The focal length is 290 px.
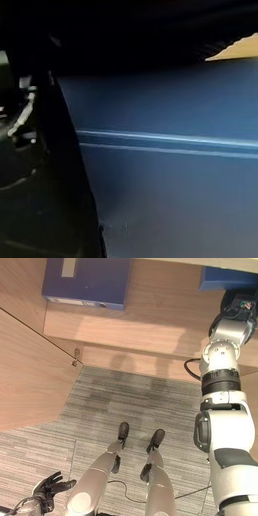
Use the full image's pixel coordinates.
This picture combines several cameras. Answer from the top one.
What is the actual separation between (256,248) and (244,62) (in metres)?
0.058

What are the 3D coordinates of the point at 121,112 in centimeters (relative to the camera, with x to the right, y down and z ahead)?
(-0.2, -0.4, 7.6)

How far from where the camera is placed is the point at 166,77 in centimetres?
8.7

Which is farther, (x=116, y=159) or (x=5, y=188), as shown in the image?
(x=116, y=159)

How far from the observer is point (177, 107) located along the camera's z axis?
0.259ft

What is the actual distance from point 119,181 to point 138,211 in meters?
0.014

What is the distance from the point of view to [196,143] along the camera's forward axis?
73 millimetres

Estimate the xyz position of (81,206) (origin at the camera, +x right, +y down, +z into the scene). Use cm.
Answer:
(-1.1, 1.7, 6.4)

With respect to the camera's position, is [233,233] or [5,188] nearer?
[5,188]

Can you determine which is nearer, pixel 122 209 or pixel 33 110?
pixel 33 110

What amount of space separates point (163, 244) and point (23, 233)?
0.175 feet

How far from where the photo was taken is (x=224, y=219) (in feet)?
0.288

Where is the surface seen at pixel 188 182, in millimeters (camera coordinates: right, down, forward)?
(16, 14, 79)

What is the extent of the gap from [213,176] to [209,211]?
14 millimetres

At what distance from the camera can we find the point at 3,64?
0.050 metres

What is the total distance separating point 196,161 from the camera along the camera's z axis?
7.6cm

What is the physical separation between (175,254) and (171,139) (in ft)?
0.156

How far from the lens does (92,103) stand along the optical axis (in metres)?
0.078

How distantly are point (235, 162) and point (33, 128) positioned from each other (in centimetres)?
5.1

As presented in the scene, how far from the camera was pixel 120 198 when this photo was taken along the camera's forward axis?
83mm

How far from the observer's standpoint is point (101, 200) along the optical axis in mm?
83
